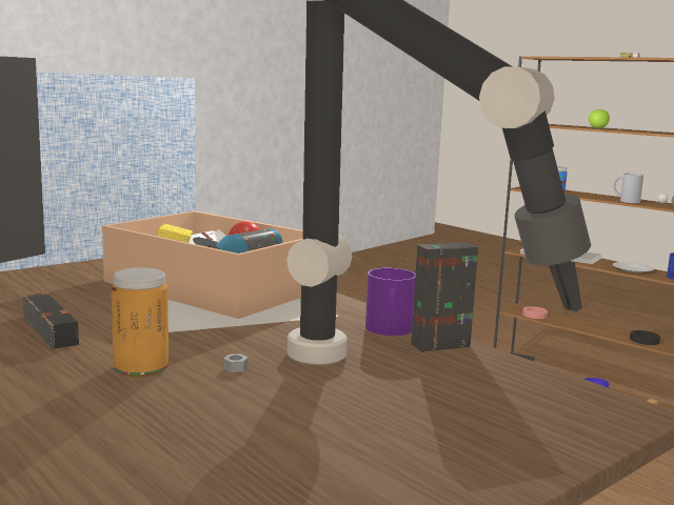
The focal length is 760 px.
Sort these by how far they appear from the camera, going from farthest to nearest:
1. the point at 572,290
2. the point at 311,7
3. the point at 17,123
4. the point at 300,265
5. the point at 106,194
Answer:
the point at 106,194, the point at 17,123, the point at 300,265, the point at 311,7, the point at 572,290

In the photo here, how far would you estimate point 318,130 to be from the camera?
3.633 feet

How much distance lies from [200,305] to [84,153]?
0.580 metres

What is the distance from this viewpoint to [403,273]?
1.372 meters

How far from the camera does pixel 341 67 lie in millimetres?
1105

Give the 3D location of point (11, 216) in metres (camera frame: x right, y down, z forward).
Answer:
(-0.616, -0.069, 1.427)

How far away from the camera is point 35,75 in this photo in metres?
1.427

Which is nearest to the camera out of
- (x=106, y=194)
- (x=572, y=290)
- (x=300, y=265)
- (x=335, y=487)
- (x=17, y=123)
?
(x=335, y=487)

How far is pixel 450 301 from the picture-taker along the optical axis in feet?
4.076

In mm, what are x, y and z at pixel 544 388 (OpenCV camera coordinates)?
(306, 201, 1112)

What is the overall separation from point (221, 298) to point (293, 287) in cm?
16.5

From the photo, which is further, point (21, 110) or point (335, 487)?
point (21, 110)

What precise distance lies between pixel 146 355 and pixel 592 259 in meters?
0.624

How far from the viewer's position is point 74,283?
5.140ft

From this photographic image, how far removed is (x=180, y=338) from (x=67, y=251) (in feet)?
2.155

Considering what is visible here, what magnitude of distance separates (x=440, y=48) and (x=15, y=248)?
92.9 centimetres

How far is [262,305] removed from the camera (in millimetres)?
1428

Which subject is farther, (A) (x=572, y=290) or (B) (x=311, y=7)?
(B) (x=311, y=7)

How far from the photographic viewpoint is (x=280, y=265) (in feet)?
4.769

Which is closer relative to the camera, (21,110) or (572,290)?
(572,290)

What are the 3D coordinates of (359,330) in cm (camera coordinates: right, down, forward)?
(4.0, 13.9, 133.8)

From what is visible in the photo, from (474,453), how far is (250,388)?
33.6cm

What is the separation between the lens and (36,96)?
143.6 centimetres
